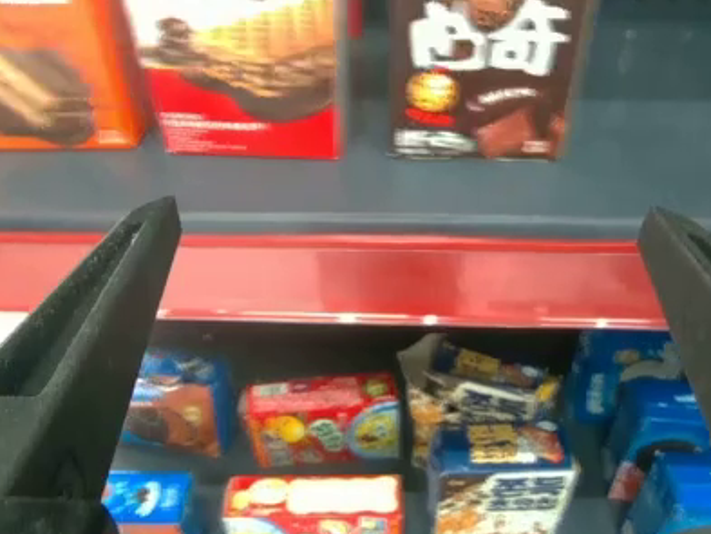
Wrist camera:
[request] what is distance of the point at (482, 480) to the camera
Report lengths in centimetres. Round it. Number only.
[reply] 47
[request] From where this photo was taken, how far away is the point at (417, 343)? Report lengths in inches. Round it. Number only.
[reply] 23
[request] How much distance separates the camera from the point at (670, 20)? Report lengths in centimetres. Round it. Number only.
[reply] 48
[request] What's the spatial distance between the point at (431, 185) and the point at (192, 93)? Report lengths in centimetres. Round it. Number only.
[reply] 13
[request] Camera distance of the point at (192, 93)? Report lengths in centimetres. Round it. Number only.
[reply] 31
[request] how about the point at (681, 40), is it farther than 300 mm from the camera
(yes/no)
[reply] yes
